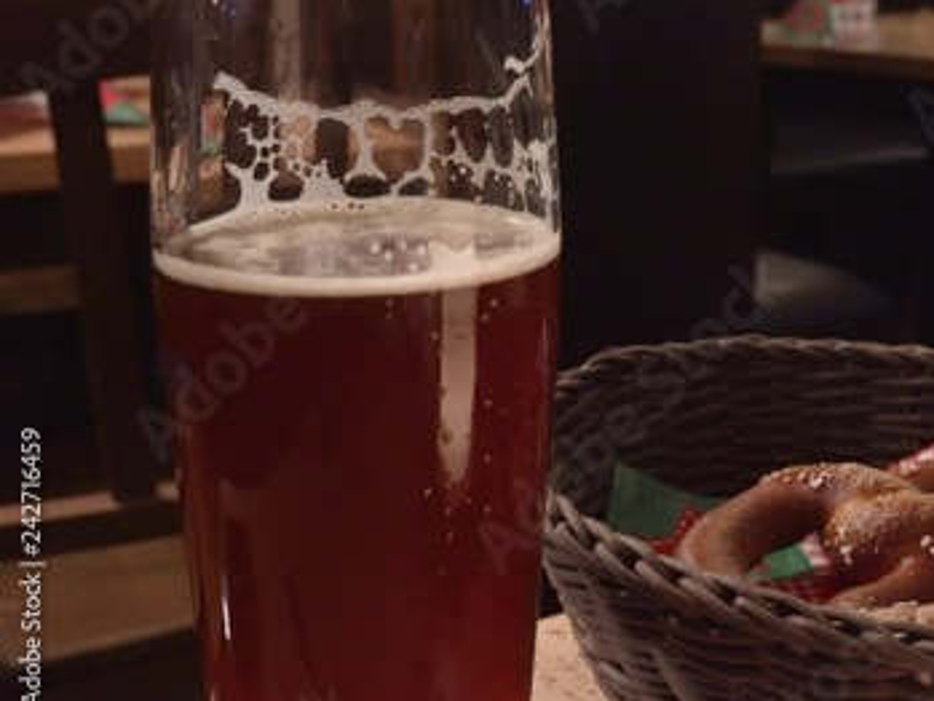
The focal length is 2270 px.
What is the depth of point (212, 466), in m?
0.464
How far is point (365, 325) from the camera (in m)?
0.453
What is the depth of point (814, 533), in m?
0.628
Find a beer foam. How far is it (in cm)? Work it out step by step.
Pixel: (357, 247)
Opposite edges: (153, 258), (560, 242)
Size in pixels = √((560 − 153)² + (258 − 242)²) = 407 px
True size ≈ 8.4 cm
Depth = focal length × true size ÷ size in pixels = 2270 × 8.4 ÷ 407 = 46.9 cm
